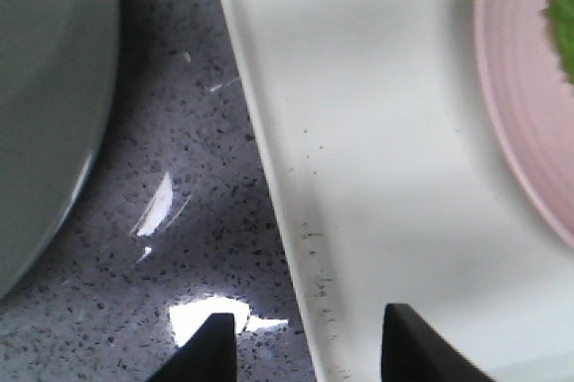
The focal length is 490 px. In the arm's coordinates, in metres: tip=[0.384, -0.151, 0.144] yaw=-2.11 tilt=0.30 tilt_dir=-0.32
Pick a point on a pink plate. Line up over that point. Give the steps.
Pink plate: pixel (572, 161)
Where the gripper would land: (314, 282)
Error right in the picture ≈ 0.090 m
Error up in the picture ≈ 0.047 m
Picture right, in the arm's axes = (cos(yaw), sin(yaw)) = (cos(-2.11), sin(-2.11)) = (-0.513, -0.858)
Picture up, in the arm's axes = (-sin(yaw), cos(yaw)) = (0.858, -0.513)
Move = error right × picture right + error up × picture up = 0.090 × (-0.513, -0.858) + 0.047 × (0.858, -0.513) = (-0.006, -0.101) m
Target = tip + move = (0.384, -0.151) + (-0.006, -0.101) = (0.378, -0.252) m
Distance to move = √((-0.006)² + (-0.101)²) = 0.101 m
Lined up to begin with (within 0.02 m)? 0.101 ≥ 0.02, so no
